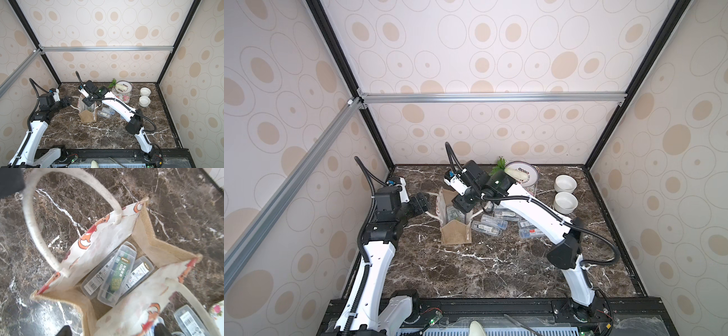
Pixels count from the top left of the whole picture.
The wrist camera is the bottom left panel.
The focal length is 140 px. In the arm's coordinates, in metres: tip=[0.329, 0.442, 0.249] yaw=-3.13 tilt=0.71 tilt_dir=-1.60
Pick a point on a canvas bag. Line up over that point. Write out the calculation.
Canvas bag: pixel (160, 248)
Spot straight below the gripper: (110, 306)
Gap right in the picture ~ 0.082 m
Gap up in the picture ~ 0.093 m
Picture right, in the arm's axes = (cos(yaw), sin(yaw)) = (cos(-3.13), sin(-3.13)) = (-1.000, -0.012)
Picture up, in the arm's axes = (-sin(yaw), cos(yaw)) = (0.012, -1.000)
Move = gap right * picture right + gap up * picture up = 0.082 * (-1.000, -0.012) + 0.093 * (0.012, -1.000) = (-0.081, -0.094) m
Goal = tip + move = (0.329, 0.442) + (-0.081, -0.094) = (0.248, 0.348) m
Distance to move = sqrt((-0.081)**2 + (-0.094)**2) = 0.124 m
Lined up to begin with (within 0.02 m)? 0.124 >= 0.02, so no
